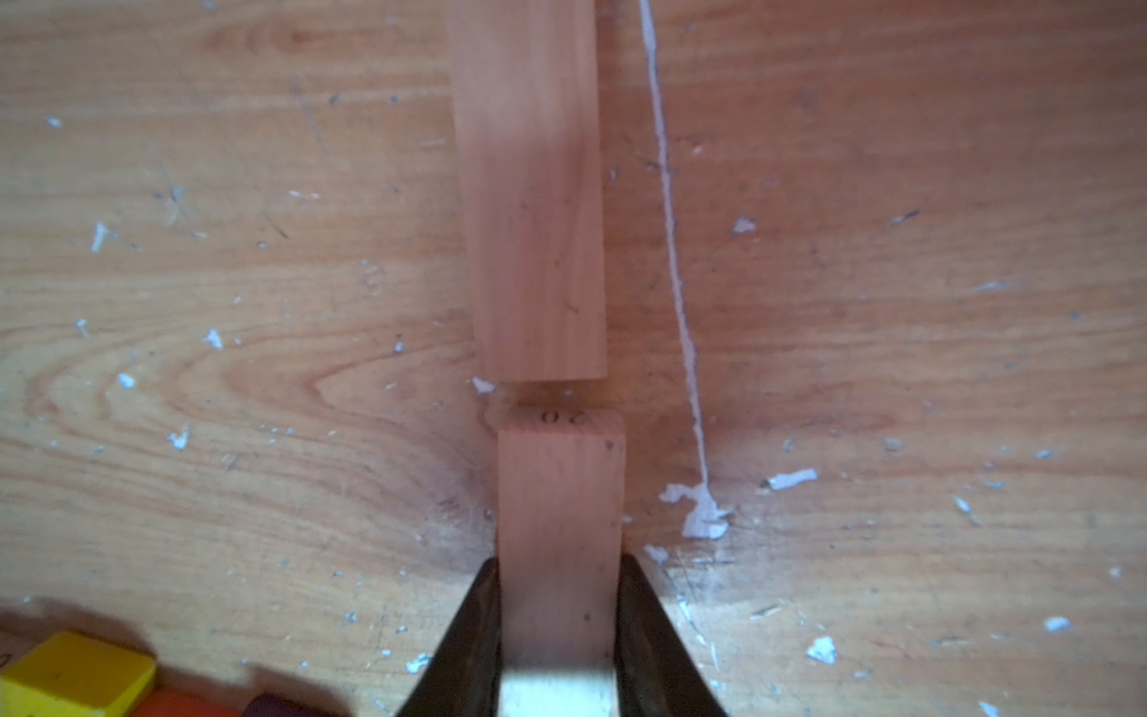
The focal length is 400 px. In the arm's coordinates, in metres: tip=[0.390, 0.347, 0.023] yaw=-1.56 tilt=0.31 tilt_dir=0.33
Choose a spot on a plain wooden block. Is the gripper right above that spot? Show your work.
Plain wooden block: at (560, 497)
Spot straight below the gripper: (564, 578)
Offset right in the image ≈ 0.000 m
Offset up in the image ≈ 0.026 m
Image right, in the arm's axes = (cos(yaw), sin(yaw)) = (cos(-1.56), sin(-1.56)) = (0.011, -1.000)
Image up, in the arm's axes = (-sin(yaw), cos(yaw)) = (1.000, 0.011)
Move = offset right × image right + offset up × image up = 0.000 × (0.011, -1.000) + 0.026 × (1.000, 0.011) = (0.026, 0.000) m
Target = tip + move = (0.390, 0.347) + (0.026, 0.000) = (0.416, 0.347) m
Distance to move = √(0.026² + 0.000²) = 0.026 m
Lined up (within 0.02 m)? 0.026 ≥ 0.02, so no
